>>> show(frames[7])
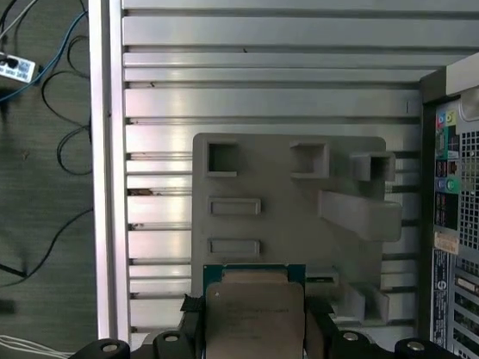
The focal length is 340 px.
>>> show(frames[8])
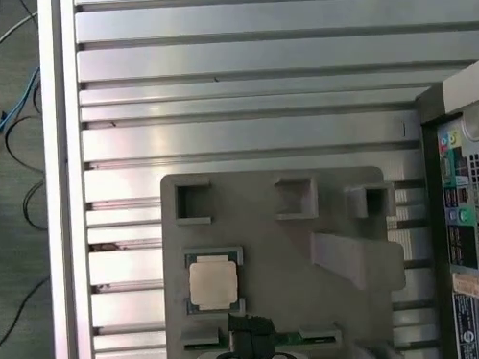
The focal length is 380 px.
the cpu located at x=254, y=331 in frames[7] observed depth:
5.8 inches
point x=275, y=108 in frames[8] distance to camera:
15.0 inches
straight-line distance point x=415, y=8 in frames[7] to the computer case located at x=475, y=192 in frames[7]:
8.6 inches
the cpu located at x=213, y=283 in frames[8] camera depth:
13.5 inches
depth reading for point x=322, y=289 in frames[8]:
14.3 inches
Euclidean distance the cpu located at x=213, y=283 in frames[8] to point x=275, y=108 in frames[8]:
7.0 inches
